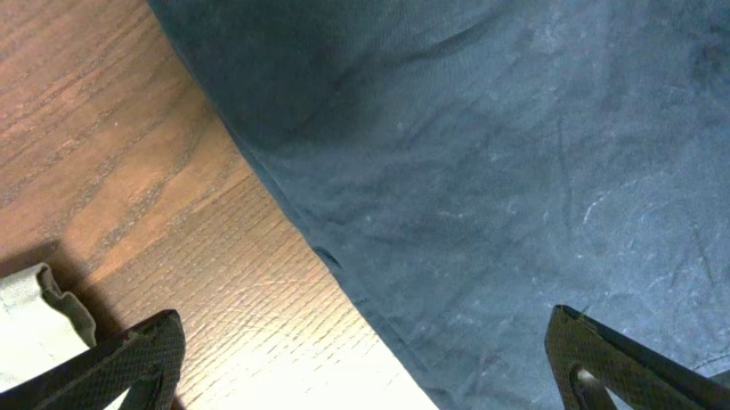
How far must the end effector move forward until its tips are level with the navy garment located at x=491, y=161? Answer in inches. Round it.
5in
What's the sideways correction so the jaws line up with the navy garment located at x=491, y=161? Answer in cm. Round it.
7cm to the right
